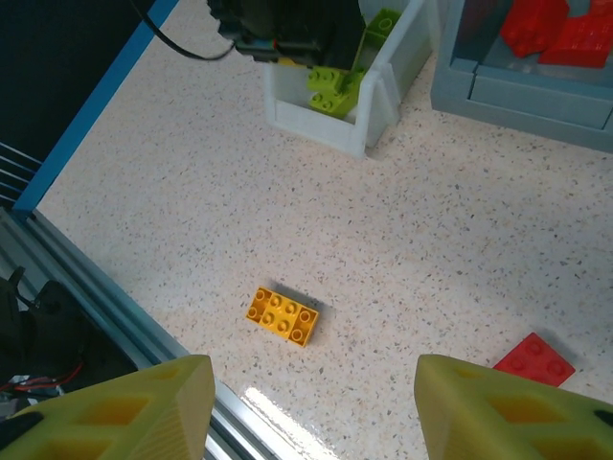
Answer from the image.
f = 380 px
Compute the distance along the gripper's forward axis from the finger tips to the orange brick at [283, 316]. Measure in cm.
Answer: That'd be 18.7 cm.
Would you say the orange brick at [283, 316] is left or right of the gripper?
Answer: Left, judging by the image.
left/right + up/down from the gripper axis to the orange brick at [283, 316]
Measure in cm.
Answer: It's 2.3 cm left and 13.2 cm down.
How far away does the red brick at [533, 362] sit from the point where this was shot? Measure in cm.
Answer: Close to 24.0 cm.
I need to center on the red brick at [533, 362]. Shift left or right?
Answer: Right, judging by the image.
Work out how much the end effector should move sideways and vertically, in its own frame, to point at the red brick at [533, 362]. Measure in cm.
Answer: It's 14.4 cm right and 10.9 cm down in the gripper's frame.
